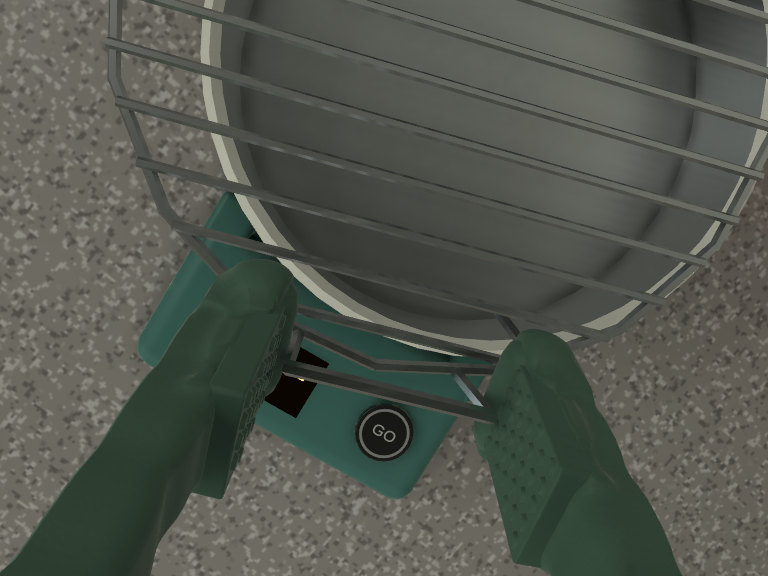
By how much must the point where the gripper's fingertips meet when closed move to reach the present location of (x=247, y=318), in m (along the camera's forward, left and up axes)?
(-0.022, 0.025, 0.010)

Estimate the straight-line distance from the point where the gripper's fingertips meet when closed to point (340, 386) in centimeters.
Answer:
1.8

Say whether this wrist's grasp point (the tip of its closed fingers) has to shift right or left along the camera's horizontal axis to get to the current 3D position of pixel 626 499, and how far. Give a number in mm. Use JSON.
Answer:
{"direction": "right", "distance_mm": 36}

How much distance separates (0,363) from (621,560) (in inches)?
10.53

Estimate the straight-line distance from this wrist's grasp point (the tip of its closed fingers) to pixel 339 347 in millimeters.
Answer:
24

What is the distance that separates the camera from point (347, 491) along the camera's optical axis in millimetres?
291

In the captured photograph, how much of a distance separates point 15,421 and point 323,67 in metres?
0.197

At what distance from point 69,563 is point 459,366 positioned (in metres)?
0.106

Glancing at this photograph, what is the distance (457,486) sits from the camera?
0.968 ft

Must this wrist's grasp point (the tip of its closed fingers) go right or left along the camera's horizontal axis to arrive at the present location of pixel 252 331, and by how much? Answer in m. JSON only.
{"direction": "left", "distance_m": 0.024}

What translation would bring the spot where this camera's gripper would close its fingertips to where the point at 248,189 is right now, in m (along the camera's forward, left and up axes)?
(0.014, 0.033, 0.038)

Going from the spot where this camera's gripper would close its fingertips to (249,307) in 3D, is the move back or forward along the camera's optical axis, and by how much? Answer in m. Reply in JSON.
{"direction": "back", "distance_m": 0.020}

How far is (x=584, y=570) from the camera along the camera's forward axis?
0.095m

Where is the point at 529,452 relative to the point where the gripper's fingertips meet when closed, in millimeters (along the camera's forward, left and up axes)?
(-24, -24, -13)

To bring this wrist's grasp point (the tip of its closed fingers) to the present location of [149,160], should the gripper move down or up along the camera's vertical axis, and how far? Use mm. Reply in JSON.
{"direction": "up", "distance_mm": 44}

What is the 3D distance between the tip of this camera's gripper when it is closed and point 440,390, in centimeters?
11.2

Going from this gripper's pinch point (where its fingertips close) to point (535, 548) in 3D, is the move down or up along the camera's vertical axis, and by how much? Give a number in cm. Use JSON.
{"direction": "down", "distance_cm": 2.8}

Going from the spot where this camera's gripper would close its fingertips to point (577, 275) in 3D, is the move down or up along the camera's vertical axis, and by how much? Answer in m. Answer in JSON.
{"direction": "up", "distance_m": 0.018}

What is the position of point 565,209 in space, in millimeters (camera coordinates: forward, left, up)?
(256, -72, 31)

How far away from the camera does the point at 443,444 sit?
0.958 feet
